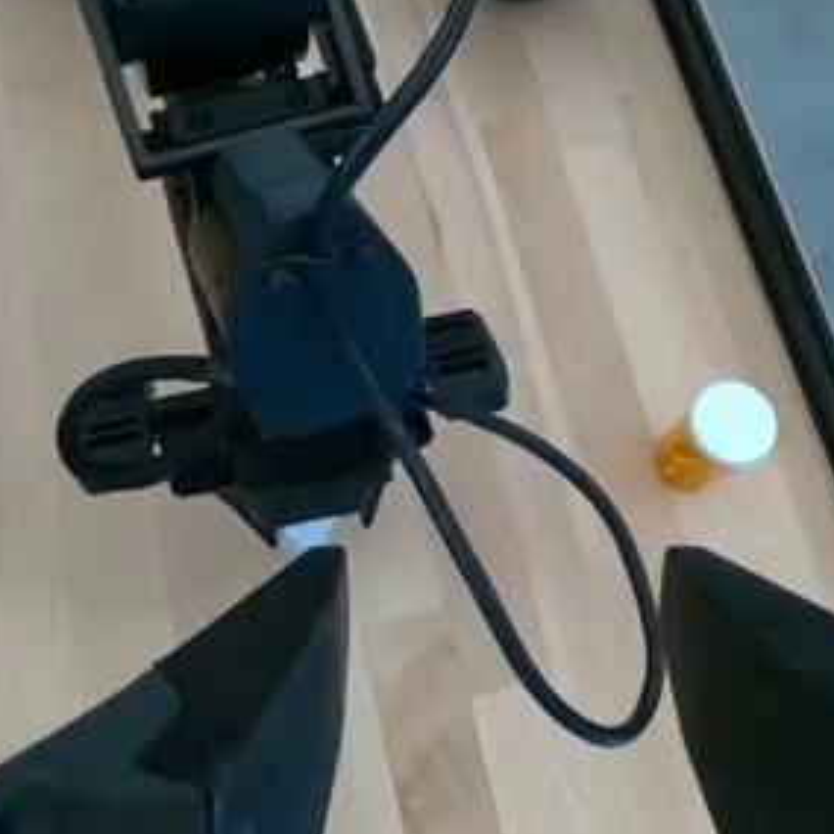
Prompt: Is the cap at x=732, y=415 too wide to fit between gripper fingers opened all the way to 0.03 m?
Response: Yes.

Prompt: Please say which way the cap at x=732, y=415 must be moved horizontally for it to be centred in this photo.
Response: Left.

